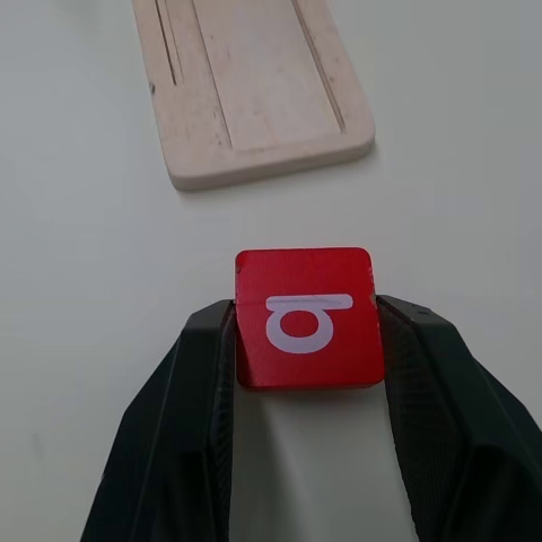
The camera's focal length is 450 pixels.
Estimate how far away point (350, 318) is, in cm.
9.4
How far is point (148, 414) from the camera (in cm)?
6.5
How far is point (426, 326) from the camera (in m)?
0.077
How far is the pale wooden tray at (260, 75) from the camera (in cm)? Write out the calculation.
Actual size: about 6.3 cm
Edges: (153, 97), (348, 58)
Apparent size = sqrt((348 - 153)^2 + (97 - 58)^2) = 199 px
Distance = focal length * actual size / apparent size = 450 * 6.3 / 199 = 14.2 cm
